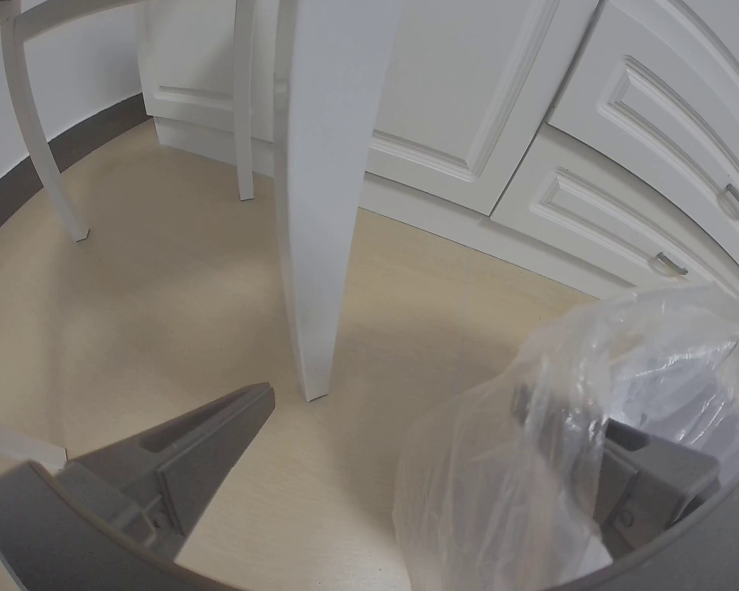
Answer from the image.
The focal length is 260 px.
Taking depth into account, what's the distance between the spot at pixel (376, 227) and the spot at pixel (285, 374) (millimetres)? 292 millimetres or so.
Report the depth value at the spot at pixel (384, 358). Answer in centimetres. The depth is 33.4 centimetres.
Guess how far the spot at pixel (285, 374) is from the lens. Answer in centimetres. That's 30.1 centimetres.
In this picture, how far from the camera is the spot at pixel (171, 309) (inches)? Around 12.3 inches.
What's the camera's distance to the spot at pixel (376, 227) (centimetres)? Around 46.6 centimetres.
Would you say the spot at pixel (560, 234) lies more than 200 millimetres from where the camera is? Yes.
